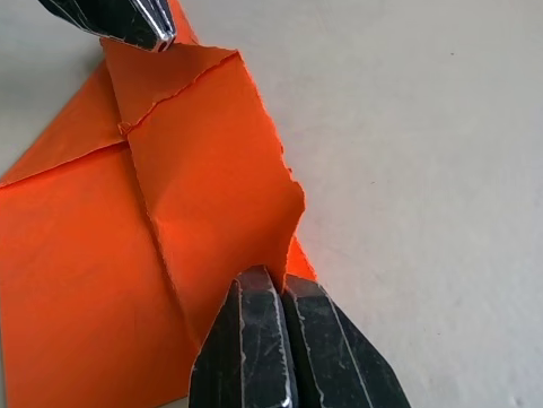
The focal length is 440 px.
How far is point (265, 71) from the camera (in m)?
0.151
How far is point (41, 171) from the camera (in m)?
0.131
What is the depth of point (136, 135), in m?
0.131
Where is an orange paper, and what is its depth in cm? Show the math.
Position in the image: (156, 189)
Edges: (2, 346), (263, 109)
Size in pixels = sqrt((263 - 2)^2 + (346 - 109)^2) = 353 px
Real size: about 9.0 cm
Distance from the camera = focal length * real size / size in pixels = 440 * 9.0 / 353 = 11.2 cm
